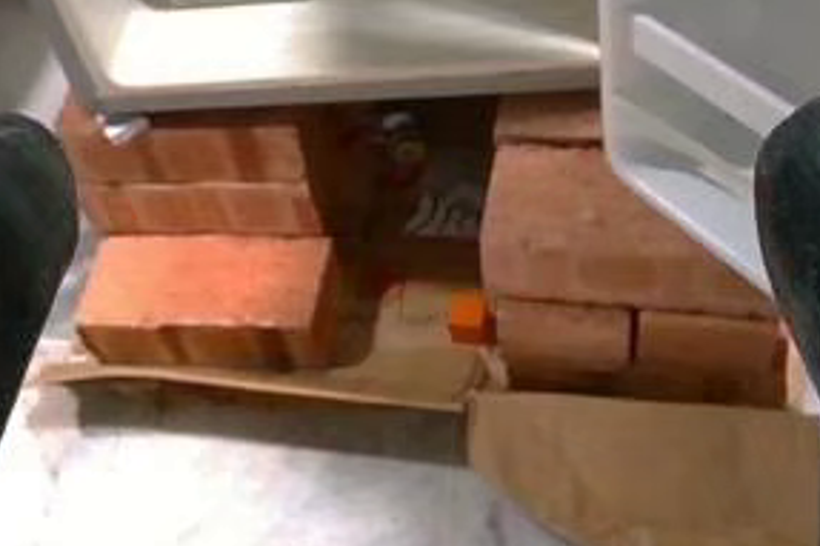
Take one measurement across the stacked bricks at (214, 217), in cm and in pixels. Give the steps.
Actual size ≈ 21.5 cm
Edges: (212, 363), (217, 112)
Size in pixels = sqrt((217 - 212)^2 + (363 - 112)^2) = 251 px
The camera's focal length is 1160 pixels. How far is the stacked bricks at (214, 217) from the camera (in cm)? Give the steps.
Distance from the camera = focal length * actual size / size in pixels = 1160 * 21.5 / 251 = 99.4 cm
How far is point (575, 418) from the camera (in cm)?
83.1
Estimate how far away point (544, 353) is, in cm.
85.5
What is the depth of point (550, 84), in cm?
83.9
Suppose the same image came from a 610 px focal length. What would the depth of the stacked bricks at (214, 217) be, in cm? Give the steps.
Distance from the camera = focal length * actual size / size in pixels = 610 * 21.5 / 251 = 52.3 cm
